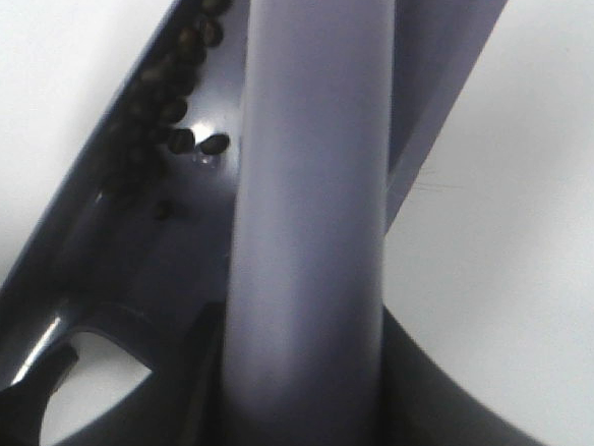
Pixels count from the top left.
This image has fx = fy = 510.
<question>What's the distance from my viewpoint to the spot at pixel <362, 92>?
(A) 186 mm
(B) 98 mm</question>
<answer>B</answer>
<question>Estimate how far the spot at pixel <289, 246> lies from the spot at pixel <451, 326> in the physical scene.
(A) 117 mm
(B) 242 mm
(C) 168 mm</question>
<answer>A</answer>
<question>Which one's nearer, the spot at pixel <92, 9> or the spot at pixel <299, 108>?
(A) the spot at pixel <92, 9>
(B) the spot at pixel <299, 108></question>
<answer>B</answer>
<question>Is the spot at pixel <264, 377> nearer than 200 mm to the camera or not?
(A) No
(B) Yes</question>
<answer>B</answer>
<question>Need the camera-distance difference: the spot at pixel <451, 326> minus the spot at pixel <289, 246>.
(A) 32 mm
(B) 56 mm
(C) 96 mm</question>
<answer>C</answer>
<question>Tell me how far into the scene the spot at pixel <517, 239> sits, measured from the camera.
(A) 129 mm
(B) 184 mm</question>
<answer>B</answer>
<question>How far is the spot at pixel <92, 9> located from the spot at pixel <264, 377>?
(A) 99 mm
(B) 156 mm
(C) 247 mm
(D) 62 mm</question>
<answer>B</answer>
